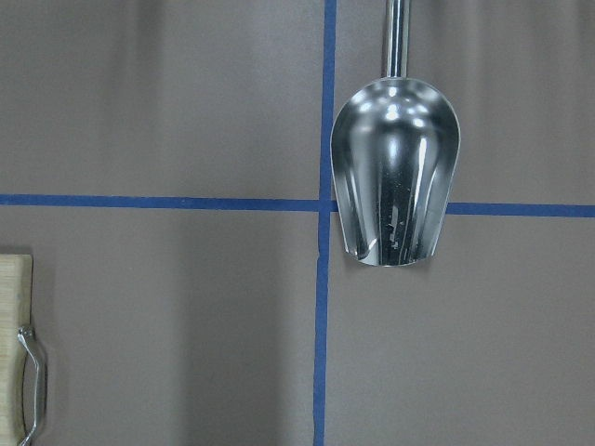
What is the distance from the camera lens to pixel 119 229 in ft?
1.243

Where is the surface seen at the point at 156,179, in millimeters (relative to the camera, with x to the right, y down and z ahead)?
(-125, -37, 377)

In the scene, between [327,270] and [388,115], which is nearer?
[388,115]

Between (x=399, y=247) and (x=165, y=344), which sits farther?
(x=165, y=344)

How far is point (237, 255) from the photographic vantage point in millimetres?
370

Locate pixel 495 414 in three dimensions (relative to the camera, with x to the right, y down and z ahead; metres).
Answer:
(0.161, 0.158, 0.350)

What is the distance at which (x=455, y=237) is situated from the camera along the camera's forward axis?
35.6 cm

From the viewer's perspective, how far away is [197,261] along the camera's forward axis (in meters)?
0.373

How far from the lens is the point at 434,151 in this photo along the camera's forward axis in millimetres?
316

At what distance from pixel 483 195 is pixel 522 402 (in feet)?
0.562

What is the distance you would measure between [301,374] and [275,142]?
0.199m

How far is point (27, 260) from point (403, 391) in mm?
343

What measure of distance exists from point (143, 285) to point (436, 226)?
251 millimetres

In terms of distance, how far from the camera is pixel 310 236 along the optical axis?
366 millimetres

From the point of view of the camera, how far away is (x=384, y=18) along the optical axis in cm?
36.3

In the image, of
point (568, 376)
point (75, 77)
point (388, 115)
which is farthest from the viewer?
point (75, 77)

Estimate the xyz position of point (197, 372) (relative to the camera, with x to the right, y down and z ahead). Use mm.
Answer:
(-87, 130, 370)

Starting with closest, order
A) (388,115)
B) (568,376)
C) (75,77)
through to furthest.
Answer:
(388,115) < (568,376) < (75,77)

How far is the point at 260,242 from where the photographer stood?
0.369 meters

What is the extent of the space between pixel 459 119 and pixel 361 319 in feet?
0.609

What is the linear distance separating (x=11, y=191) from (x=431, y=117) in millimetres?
368

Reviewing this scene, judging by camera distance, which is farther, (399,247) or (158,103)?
(158,103)

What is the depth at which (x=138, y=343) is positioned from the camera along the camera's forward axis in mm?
375
